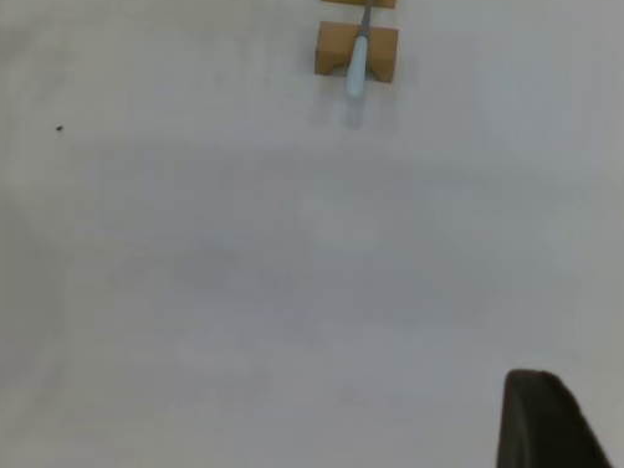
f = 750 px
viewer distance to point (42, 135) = 0.55 metres
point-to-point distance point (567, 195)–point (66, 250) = 0.35 metres
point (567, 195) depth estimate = 0.54 metres
